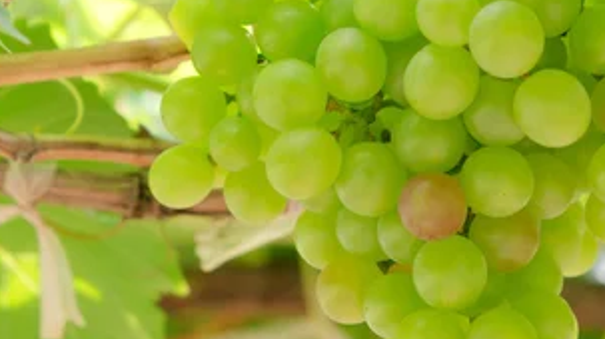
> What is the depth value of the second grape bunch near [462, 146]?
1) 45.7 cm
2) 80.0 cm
1)
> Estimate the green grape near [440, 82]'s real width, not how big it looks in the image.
1.8 cm
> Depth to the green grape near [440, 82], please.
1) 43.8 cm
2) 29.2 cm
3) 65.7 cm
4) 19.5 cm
1)
